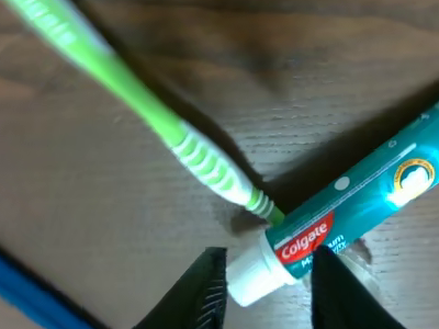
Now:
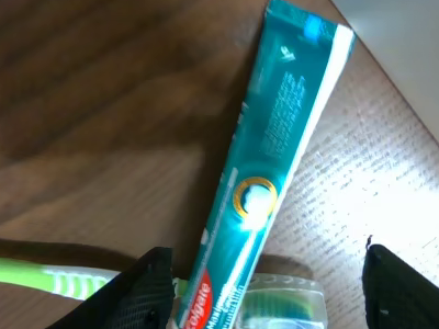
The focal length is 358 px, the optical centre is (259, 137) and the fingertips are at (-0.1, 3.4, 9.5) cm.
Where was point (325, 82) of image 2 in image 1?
out of view
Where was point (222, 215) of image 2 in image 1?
[377, 176]
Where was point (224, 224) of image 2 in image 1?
[375, 184]
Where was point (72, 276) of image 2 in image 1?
[202, 146]
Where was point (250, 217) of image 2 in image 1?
[400, 192]
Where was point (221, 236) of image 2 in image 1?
[364, 192]
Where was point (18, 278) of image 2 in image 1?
[148, 113]
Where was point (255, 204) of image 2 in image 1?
[411, 184]
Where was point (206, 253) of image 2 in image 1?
[340, 199]
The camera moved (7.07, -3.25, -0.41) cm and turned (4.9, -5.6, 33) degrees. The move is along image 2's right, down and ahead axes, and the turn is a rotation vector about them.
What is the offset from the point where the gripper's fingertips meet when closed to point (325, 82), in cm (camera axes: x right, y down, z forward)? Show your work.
In image 1: out of view, so can't triangulate
Depth by eye ~ 12.7 cm
Right of the camera = (x - centre x) * depth / focal length = (325 - 259) * 12.7 / 358 = 2.3 cm
Down from the camera = (y - centre y) * depth / focal length = (82 - 137) * 12.7 / 358 = -2.0 cm
Offset = (right, down, depth) - fingertips = (2.3, -2.0, 12.7) - (-0.1, 3.4, 9.5) = (2.4, -5.4, 3.2) cm
Between the fingers? no
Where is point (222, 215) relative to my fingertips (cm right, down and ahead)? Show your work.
In image 1: (377, 176)
Lens distortion: small
Corrected for the turn = (377, 176) rotated by (-4.9, 5.6, -33) degrees = (427, 124)
Parallax in x = 427 - 222 = 205 px
Pixels from centre = 427 - 259 = 168 px
Depth = (focal length * move right - pixels from centre * move ahead) / parallax = (358 * 7.07 - 168 * (-0.41)) / 205 = (2531.06 - (-68.88)) / 205 = 2599.94 / 205 = 12.7 cm
Right of the camera = (x - centre x) * depth / focal length = (222 - 259) * 12.7 / 358 = -1.3 cm
Down from the camera = (y - centre y) * depth / focal length = (215 - 137) * 12.7 / 358 = 2.8 cm
Offset = (right, down, depth) - fingertips = (-1.3, 2.8, 12.7) - (-0.1, 3.4, 9.5) = (-1.2, -0.6, 3.2) cm
Between the fingers? no
